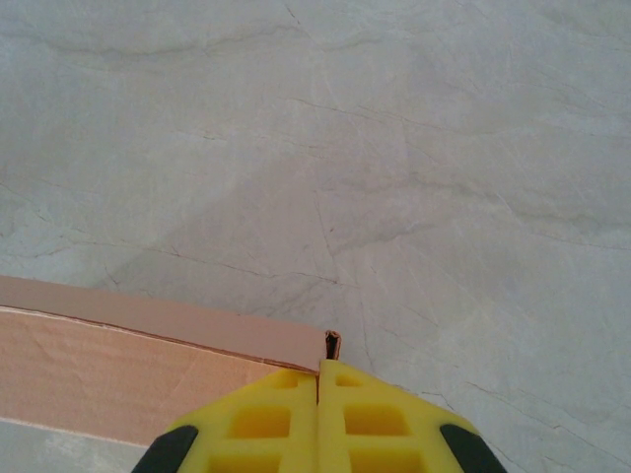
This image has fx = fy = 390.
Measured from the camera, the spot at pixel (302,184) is 24.3 centimetres away.
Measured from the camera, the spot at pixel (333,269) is 22.8 centimetres away.
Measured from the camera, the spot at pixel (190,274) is 23.0 centimetres away.
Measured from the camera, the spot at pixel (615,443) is 19.7 centimetres away.
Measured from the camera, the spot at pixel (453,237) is 23.0 centimetres away.
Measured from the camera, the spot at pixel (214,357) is 10.6 centimetres away.
